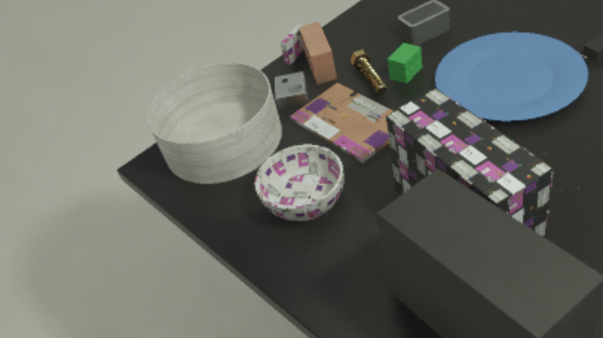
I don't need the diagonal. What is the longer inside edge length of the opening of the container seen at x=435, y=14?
About 77 millimetres.
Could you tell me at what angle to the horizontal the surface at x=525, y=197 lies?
About 90 degrees.
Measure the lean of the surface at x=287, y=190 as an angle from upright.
About 88 degrees.
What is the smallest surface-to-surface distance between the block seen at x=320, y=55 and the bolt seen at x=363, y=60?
About 34 millimetres.
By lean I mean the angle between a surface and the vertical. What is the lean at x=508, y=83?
About 90 degrees.
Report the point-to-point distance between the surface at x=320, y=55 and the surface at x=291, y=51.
About 113 millimetres.
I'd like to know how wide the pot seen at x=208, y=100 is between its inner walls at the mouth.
About 211 millimetres.
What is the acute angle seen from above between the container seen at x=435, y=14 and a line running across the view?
About 28 degrees.
